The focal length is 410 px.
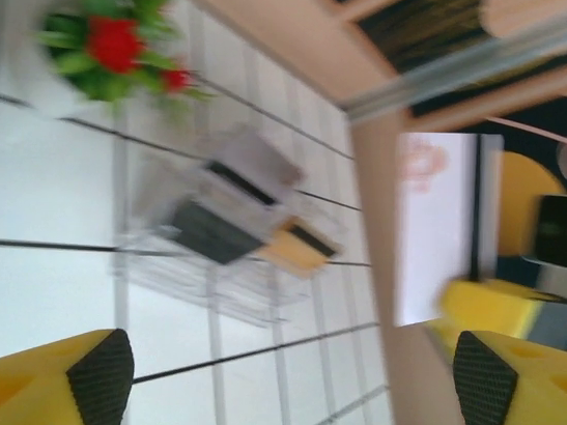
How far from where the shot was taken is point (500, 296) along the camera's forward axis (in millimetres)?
181

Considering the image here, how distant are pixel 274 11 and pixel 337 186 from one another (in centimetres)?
28.9

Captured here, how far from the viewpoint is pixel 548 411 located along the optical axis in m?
0.063

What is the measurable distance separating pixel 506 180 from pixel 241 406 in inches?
21.92

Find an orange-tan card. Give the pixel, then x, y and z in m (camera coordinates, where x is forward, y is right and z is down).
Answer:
[300, 247], at (0.406, 0.016, 0.034)

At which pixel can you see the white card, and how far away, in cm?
[436,229], 18.5 cm

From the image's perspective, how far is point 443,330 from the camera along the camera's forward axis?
7.96 inches

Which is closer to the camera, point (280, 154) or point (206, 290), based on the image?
point (280, 154)

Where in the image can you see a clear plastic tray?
[165,271]

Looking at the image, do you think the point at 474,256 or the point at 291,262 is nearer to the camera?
the point at 474,256

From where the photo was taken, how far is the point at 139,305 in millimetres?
332

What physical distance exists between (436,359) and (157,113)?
0.592 meters

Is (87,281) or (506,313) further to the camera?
(87,281)

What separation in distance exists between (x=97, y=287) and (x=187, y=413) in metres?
0.133

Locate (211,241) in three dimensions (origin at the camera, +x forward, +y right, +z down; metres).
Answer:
(0.342, -0.059, 0.023)

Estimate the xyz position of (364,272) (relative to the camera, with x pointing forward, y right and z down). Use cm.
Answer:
(71.0, 14.0, 10.2)

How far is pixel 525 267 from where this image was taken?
25.55 inches

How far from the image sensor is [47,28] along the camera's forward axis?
23.4cm

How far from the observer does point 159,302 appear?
1.146ft

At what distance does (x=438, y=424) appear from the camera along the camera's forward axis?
67.6cm
